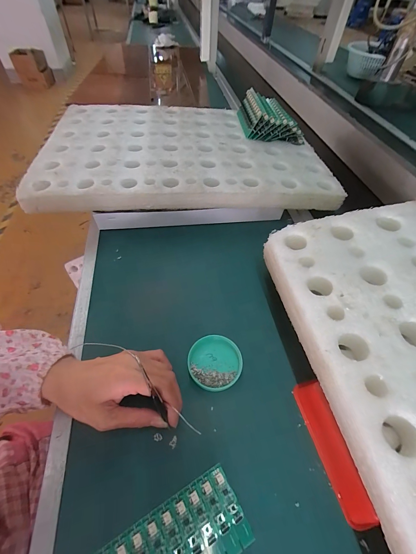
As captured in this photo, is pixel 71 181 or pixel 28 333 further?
pixel 71 181

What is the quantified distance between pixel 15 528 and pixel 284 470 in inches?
12.22

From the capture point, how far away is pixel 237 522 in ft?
0.751

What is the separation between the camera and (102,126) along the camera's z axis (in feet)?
1.791

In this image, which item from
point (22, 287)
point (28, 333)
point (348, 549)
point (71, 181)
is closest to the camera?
point (348, 549)

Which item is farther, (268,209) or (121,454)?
(268,209)

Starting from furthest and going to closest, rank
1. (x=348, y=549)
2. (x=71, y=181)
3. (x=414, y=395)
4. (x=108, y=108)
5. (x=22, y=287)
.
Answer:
(x=22, y=287) > (x=108, y=108) > (x=71, y=181) > (x=348, y=549) > (x=414, y=395)

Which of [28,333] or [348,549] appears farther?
[28,333]

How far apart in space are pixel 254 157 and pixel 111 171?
0.900ft

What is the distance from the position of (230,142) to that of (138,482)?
0.573 metres

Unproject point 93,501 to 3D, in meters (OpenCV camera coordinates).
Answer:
(-0.107, 0.210, 0.235)

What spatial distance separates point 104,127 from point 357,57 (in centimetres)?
112.0

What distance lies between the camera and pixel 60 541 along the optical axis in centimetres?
21.9

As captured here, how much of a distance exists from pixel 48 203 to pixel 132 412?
1.138 ft

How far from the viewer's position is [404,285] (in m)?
0.262

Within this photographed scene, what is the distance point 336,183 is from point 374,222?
17.4 centimetres

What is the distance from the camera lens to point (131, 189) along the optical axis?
0.411m

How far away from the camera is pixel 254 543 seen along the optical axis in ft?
0.728

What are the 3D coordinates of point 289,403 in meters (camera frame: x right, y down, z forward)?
(0.095, 0.149, 0.295)

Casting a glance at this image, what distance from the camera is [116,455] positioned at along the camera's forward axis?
25.5 cm

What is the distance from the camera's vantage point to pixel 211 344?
1.086 feet

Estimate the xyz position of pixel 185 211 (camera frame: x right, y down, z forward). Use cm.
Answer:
(-3.9, -11.5, 44.4)

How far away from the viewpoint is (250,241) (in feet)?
1.533
